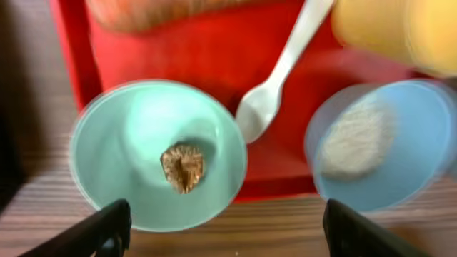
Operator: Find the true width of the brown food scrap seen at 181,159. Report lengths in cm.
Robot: 3.6 cm
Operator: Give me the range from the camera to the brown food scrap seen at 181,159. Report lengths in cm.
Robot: 18.7 cm
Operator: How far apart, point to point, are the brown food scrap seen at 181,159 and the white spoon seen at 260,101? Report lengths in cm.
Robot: 8.1 cm
